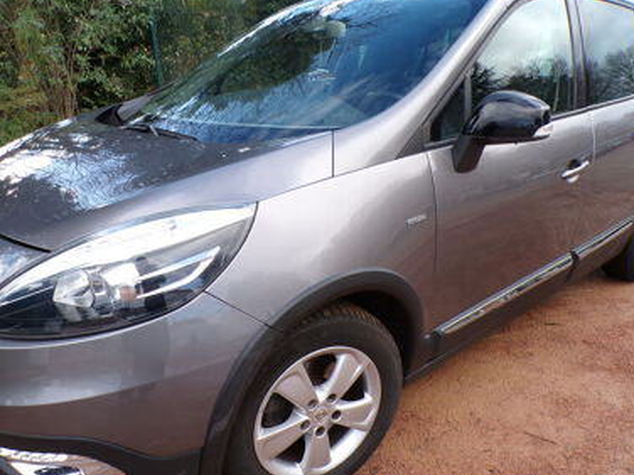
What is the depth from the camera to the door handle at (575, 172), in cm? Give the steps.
Opposite edges: (587, 159), (565, 181)
Actual size across the line of sight ≈ 12.4 cm
Size in the image = sqrt((587 - 565)^2 + (181 - 159)^2) = 31 px
Focal length ≈ 560 px
Depth = focal length * actual size / size in the image = 560 * 12.4 / 31 = 224.0 cm
